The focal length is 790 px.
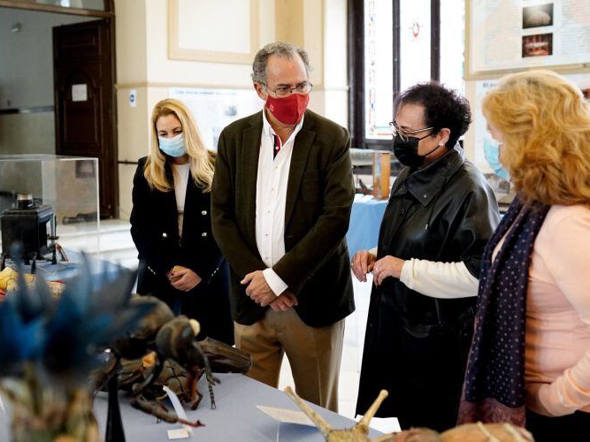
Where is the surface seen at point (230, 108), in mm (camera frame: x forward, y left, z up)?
(9305, 756, 1321)

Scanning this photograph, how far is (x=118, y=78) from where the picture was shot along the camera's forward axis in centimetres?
902

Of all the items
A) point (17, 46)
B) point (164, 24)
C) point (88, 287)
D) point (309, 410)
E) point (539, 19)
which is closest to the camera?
point (88, 287)

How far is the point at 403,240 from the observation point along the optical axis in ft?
7.90

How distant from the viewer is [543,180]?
155 cm

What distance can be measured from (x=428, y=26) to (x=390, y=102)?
1.04m

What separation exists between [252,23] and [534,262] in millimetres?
8241

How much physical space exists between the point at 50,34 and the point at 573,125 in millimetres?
11123

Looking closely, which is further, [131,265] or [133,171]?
[133,171]

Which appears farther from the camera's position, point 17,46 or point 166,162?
point 17,46

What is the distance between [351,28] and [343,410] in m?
6.71

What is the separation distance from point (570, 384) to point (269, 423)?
0.62m

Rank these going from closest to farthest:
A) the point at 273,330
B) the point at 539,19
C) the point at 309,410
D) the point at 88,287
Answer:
the point at 88,287
the point at 309,410
the point at 273,330
the point at 539,19

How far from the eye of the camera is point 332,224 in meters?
2.55

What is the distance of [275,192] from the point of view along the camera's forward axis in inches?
103

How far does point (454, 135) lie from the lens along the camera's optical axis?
2471 millimetres

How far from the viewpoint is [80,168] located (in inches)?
236

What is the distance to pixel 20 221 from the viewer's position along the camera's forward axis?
11.6 ft

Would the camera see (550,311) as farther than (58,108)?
No

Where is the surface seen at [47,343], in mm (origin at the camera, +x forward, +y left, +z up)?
(857, 266, -132)

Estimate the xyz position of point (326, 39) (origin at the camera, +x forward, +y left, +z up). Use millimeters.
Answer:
(9411, -378, 2156)

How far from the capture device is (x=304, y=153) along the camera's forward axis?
8.60ft

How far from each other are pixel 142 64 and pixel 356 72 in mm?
2655
